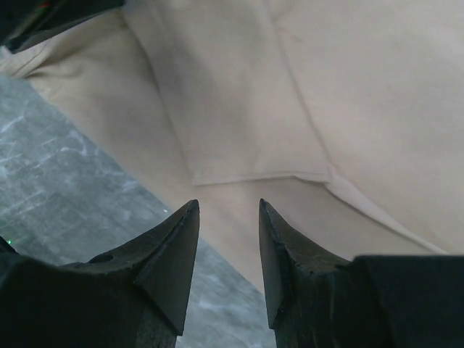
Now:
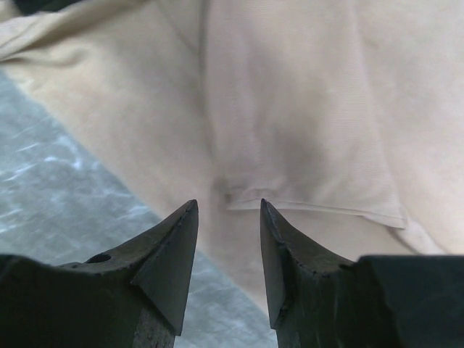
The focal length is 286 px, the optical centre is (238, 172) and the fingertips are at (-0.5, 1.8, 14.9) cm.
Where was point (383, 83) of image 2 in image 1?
[310, 69]
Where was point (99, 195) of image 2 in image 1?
[100, 175]
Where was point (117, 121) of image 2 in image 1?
[110, 115]
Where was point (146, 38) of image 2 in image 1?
[127, 52]
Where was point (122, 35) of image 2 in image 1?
[110, 51]
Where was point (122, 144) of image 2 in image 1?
[114, 133]
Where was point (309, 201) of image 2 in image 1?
[252, 172]
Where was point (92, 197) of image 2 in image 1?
[95, 177]
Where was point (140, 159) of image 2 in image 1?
[128, 144]
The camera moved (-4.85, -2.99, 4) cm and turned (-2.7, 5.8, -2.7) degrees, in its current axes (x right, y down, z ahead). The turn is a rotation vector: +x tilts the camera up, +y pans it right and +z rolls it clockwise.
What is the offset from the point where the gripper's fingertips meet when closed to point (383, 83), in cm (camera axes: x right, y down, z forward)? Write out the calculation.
In image 1: (310, 69)
Lens distortion: small
With the camera's turn undone = (310, 69) rotated by (2.7, -5.8, 2.7) degrees = (286, 59)
Shift in x = 286 - 383 = -97 px
Pixels from centre = 286 - 238 = 48 px
Depth = (focal length · move right - pixels from centre · move ahead) / shift = (286 · (-4.85) - 48 · 4) / (-97) = (-1387.1 - 192) / (-97) = -1579.1 / (-97) = 16.3 cm
Right of the camera = (x - centre x) · depth / focal length = (383 - 238) · 16.3 / 286 = 8.3 cm
Down from the camera = (y - centre y) · depth / focal length = (83 - 172) · 16.3 / 286 = -5.1 cm
From the fingertips = (right, down, depth) - fingertips = (8.3, -5.1, 16.3) - (-0.5, 1.8, 14.9) = (8.8, -6.9, 1.4) cm
Between the fingers? no
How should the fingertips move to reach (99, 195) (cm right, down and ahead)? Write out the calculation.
In image 1: (100, 175)
Lens distortion: small
With the camera's turn undone = (100, 175) rotated by (2.7, -5.8, 2.7) degrees = (62, 154)
Shift in y = 154 - 195 = -41 px
Pixels from centre = 154 - 172 = -18 px
Depth = (focal length · move down - pixels from centre · move ahead) / shift = (286 · (-2.99) - (-18) · 4) / (-41) = (-855.14 - (-72)) / (-41) = -783.14 / (-41) = 19.1 cm
Right of the camera = (x - centre x) · depth / focal length = (99 - 238) · 19.1 / 286 = -9.3 cm
Down from the camera = (y - centre y) · depth / focal length = (195 - 172) · 19.1 / 286 = 1.5 cm
From the fingertips = (right, down, depth) - fingertips = (-9.3, 1.5, 19.1) - (-0.5, 1.8, 14.9) = (-8.8, -0.3, 4.2) cm
Between the fingers? no
